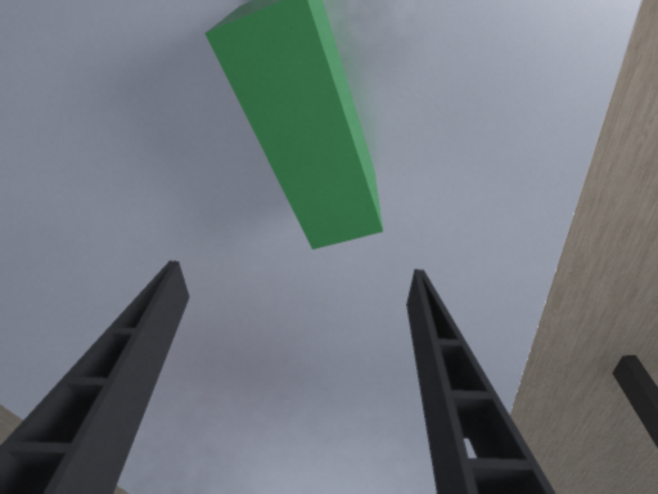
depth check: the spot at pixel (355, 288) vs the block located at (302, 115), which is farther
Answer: The spot at pixel (355, 288).
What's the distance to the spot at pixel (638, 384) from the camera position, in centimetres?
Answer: 170 centimetres.
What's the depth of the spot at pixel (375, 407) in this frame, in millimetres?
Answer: 420 millimetres.
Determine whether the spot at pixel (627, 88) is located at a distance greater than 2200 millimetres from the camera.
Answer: No.
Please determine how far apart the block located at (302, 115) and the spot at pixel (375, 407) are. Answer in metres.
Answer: 0.36 metres.
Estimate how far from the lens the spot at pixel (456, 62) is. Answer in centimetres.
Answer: 19 centimetres.
